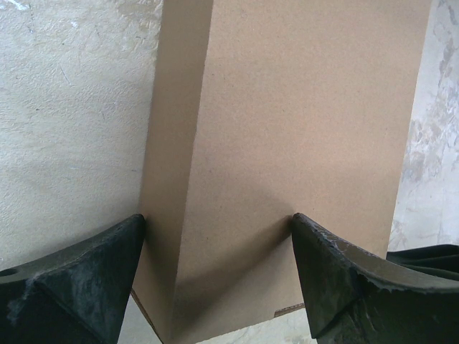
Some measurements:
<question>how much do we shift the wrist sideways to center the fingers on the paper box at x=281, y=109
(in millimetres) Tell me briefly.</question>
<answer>About 31 millimeters right, I think.</answer>
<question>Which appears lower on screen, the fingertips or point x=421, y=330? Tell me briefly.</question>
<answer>Point x=421, y=330 is lower in the photo.</answer>
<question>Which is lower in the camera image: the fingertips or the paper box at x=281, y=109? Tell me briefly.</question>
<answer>The fingertips are lower in the camera image.</answer>
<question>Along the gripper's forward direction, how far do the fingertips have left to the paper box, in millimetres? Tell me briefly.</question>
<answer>30 millimeters or so.</answer>
